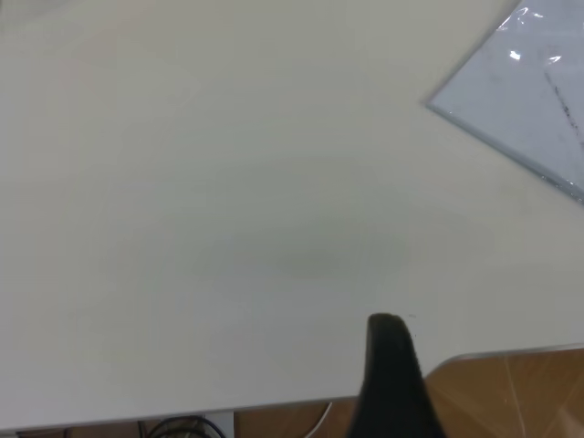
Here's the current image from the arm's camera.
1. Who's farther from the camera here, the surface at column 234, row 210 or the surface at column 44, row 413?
The surface at column 234, row 210
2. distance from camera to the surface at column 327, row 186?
Approx. 535 millimetres
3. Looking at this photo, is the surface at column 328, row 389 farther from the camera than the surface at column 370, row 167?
No
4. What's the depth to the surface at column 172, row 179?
Approx. 547 millimetres
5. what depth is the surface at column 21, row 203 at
Approx. 544 millimetres
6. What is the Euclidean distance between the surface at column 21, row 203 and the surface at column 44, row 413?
Approx. 204 millimetres
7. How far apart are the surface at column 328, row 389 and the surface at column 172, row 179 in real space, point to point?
Approx. 250 millimetres
